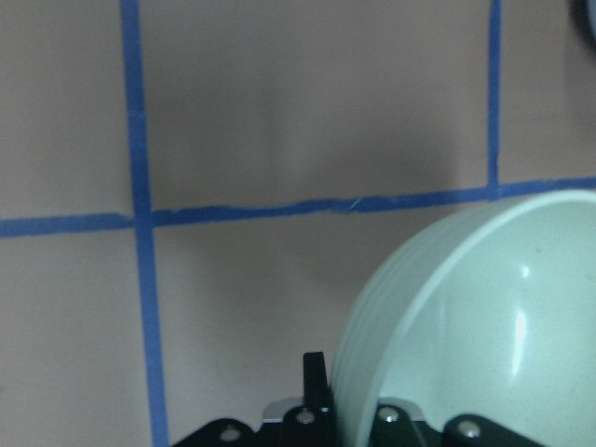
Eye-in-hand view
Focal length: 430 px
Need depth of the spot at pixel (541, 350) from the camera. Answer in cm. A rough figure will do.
Approx. 18 centimetres.
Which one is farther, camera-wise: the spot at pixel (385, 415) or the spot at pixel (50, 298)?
The spot at pixel (50, 298).
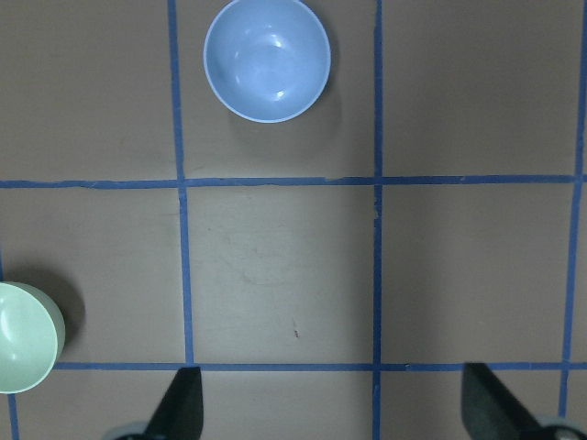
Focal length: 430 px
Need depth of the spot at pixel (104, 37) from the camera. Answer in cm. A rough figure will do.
Approx. 51 centimetres.
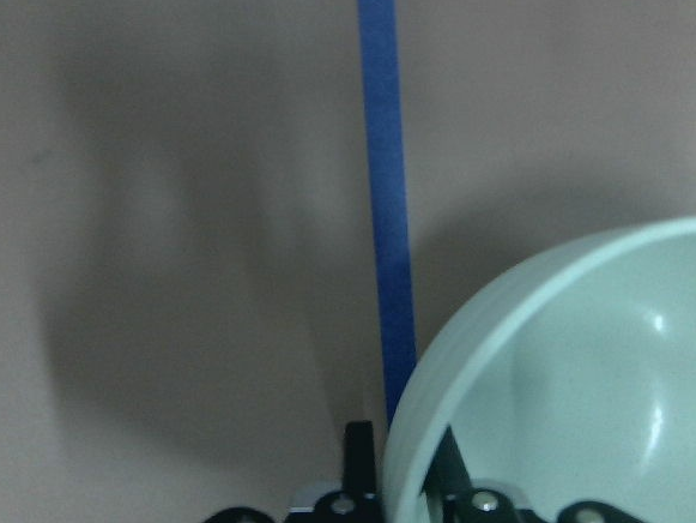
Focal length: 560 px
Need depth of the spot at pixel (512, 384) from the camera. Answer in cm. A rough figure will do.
Approx. 16 centimetres.
